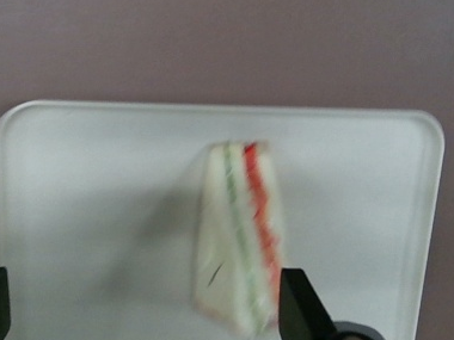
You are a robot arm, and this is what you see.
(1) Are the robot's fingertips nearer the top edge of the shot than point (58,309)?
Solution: Yes.
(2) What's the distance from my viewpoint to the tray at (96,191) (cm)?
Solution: About 36.7 cm.
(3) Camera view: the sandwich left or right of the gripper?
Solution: From what I can see, right.
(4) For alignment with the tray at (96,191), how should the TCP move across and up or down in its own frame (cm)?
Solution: Move 5.5 cm left and 3.4 cm down.
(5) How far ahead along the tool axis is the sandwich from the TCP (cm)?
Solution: Something like 18.8 cm.
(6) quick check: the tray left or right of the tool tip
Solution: Left.
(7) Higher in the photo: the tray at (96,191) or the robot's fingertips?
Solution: In the photo, the tray at (96,191) appears higher than the robot's fingertips.
